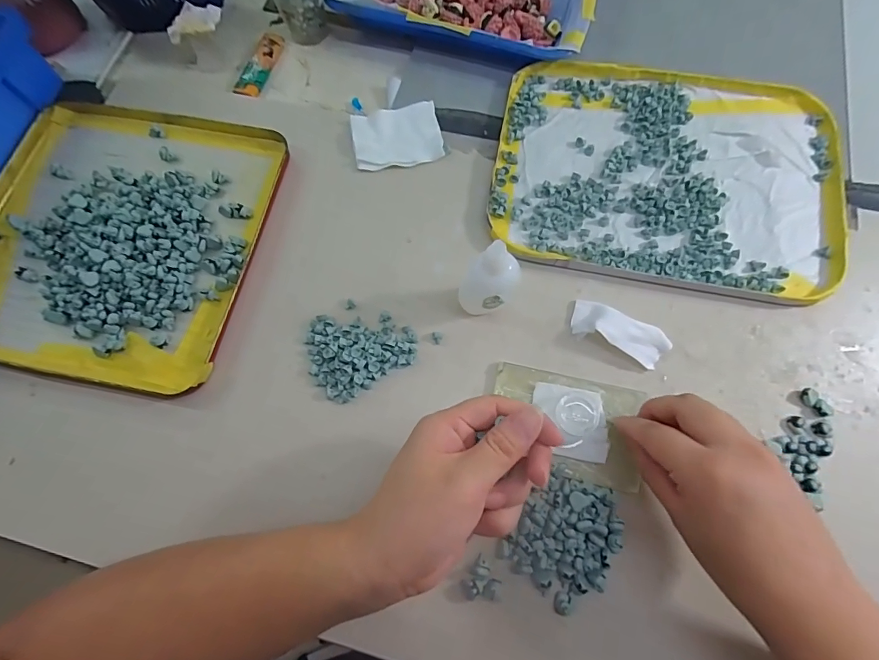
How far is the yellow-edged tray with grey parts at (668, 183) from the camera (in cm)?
36.1
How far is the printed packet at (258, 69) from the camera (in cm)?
42.2
